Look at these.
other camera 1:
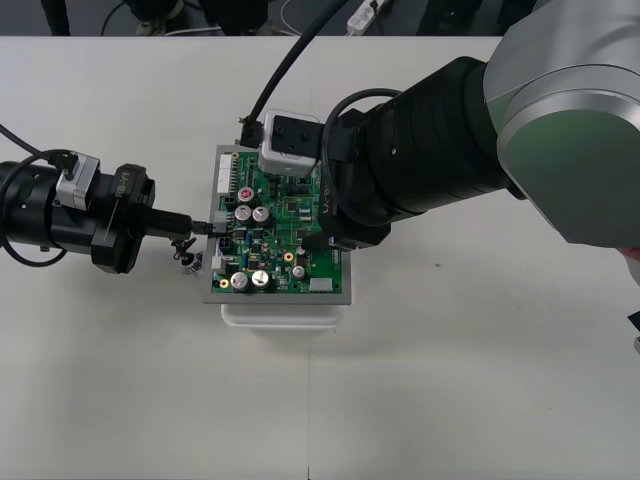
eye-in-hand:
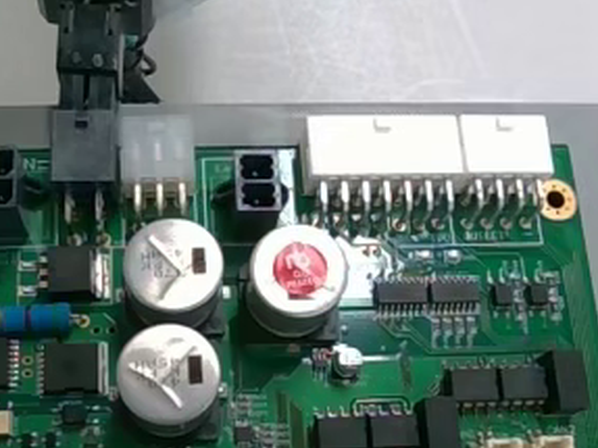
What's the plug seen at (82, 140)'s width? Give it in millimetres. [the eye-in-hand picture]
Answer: approximately 12 millimetres
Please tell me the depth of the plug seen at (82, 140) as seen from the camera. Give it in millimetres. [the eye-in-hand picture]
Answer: approximately 152 millimetres
